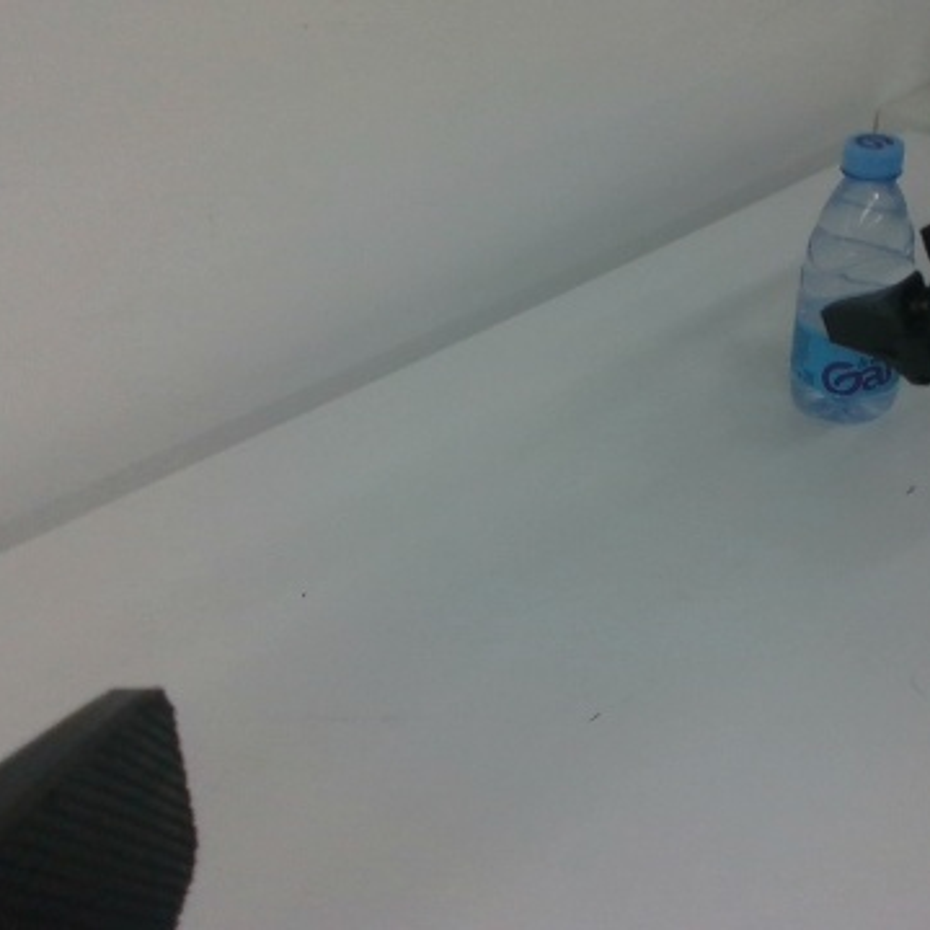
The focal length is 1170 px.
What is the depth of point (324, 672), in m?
0.55
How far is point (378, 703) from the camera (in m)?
0.53
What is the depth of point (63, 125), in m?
0.58
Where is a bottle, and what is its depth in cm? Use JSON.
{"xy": [858, 262], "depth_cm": 64.0}
